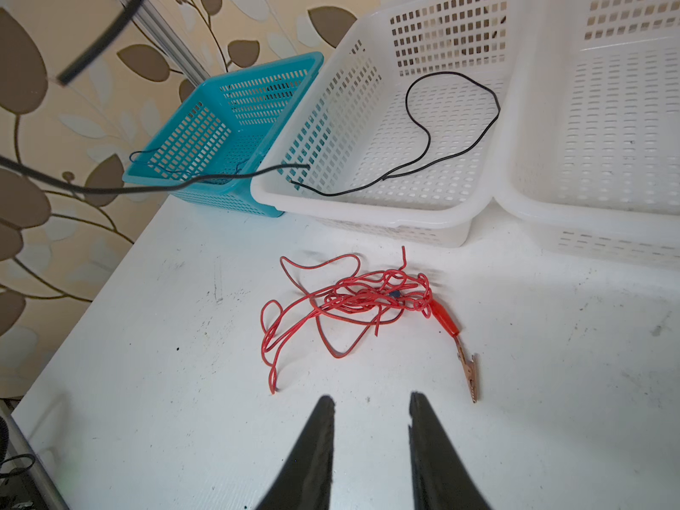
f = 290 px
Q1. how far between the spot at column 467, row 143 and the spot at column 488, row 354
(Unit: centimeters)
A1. Somewhere around 24.0 cm.

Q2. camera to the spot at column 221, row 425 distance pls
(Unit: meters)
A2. Around 0.333 m.

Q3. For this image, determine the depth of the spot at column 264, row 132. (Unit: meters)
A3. Roughly 0.624 m from the viewpoint.

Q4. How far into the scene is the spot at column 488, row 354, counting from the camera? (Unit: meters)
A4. 0.234 m.

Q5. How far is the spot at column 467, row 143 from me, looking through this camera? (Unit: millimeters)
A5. 341 mm, roughly.

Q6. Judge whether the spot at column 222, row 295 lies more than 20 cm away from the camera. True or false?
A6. True

